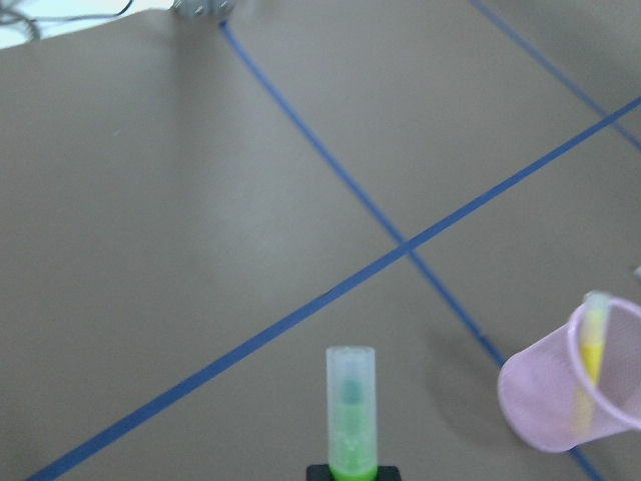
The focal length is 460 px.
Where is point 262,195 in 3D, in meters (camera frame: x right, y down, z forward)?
(-0.057, -0.046, 0.458)

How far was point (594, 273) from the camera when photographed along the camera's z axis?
0.498 meters

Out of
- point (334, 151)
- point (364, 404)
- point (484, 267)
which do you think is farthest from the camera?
point (334, 151)

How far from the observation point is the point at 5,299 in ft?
1.158

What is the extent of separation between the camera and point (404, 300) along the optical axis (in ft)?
1.403

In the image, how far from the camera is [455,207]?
0.505 meters

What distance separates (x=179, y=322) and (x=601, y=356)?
1.014 ft

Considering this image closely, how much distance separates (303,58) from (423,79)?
6.33 inches

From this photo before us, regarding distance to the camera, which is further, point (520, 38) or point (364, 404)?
point (520, 38)

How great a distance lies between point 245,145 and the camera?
0.488m

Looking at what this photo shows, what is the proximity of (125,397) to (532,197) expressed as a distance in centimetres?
46.7

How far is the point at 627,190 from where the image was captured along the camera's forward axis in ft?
1.922

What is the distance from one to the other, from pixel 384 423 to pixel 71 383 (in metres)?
0.233

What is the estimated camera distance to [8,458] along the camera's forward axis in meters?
0.300

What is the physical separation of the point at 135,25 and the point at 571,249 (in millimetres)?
562

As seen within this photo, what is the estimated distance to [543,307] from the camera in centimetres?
45.9

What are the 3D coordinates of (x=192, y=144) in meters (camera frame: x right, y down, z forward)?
(-0.130, -0.100, 0.474)

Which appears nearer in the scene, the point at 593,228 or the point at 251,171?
the point at 251,171

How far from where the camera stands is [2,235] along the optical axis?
1.244 ft

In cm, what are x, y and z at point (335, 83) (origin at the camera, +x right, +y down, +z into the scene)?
(1.8, -19.6, 57.4)

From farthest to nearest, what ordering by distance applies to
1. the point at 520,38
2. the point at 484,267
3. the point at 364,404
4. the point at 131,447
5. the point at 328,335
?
the point at 520,38
the point at 484,267
the point at 328,335
the point at 131,447
the point at 364,404

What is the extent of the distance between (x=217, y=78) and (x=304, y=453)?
0.407 metres

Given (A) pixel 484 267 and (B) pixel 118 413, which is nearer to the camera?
(B) pixel 118 413
